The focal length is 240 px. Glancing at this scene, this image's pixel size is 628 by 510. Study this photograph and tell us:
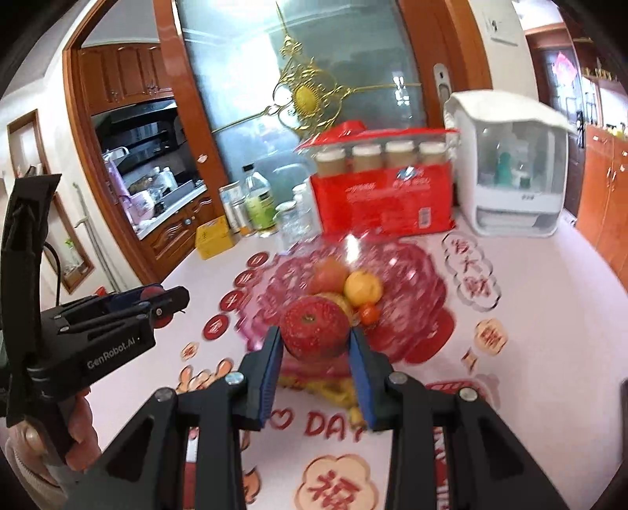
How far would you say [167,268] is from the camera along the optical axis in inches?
52.33

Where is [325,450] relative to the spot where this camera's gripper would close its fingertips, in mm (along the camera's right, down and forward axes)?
(10, 154, 71)

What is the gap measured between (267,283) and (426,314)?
23.7cm

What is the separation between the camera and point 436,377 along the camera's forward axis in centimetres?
23.6

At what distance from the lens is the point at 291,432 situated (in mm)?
226

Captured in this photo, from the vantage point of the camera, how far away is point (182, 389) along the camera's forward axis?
29.6 centimetres

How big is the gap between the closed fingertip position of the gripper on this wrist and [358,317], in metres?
0.21

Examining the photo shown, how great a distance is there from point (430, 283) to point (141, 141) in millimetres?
2305

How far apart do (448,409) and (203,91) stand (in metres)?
0.83

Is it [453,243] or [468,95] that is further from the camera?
[453,243]

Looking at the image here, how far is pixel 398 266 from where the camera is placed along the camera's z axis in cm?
35.2

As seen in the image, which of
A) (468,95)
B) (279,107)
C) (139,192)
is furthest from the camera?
(139,192)

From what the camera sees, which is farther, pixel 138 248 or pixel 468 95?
pixel 138 248

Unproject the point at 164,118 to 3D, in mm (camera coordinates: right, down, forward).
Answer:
(-1386, -1402, 1556)

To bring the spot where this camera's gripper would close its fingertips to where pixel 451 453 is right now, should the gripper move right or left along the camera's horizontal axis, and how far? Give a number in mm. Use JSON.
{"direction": "right", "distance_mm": 44}

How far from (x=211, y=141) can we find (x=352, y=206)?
49.3 centimetres

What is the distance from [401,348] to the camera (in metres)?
0.21

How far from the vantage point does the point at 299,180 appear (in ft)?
2.06

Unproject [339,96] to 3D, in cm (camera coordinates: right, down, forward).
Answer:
(6.1, -43.1, 47.9)

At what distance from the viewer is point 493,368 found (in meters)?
0.21

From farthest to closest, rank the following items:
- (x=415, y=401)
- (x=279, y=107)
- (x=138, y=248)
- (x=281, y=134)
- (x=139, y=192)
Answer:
(x=139, y=192) > (x=138, y=248) > (x=281, y=134) > (x=279, y=107) > (x=415, y=401)

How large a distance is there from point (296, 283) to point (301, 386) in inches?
6.89

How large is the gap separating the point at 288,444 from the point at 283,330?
7.64 inches

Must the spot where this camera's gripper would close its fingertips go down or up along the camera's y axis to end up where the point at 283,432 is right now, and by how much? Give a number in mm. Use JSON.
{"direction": "down", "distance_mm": 149}

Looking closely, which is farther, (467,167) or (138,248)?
(138,248)

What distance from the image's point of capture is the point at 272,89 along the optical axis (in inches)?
19.58

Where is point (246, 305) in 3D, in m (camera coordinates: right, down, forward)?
(-0.094, 0.049, 0.319)
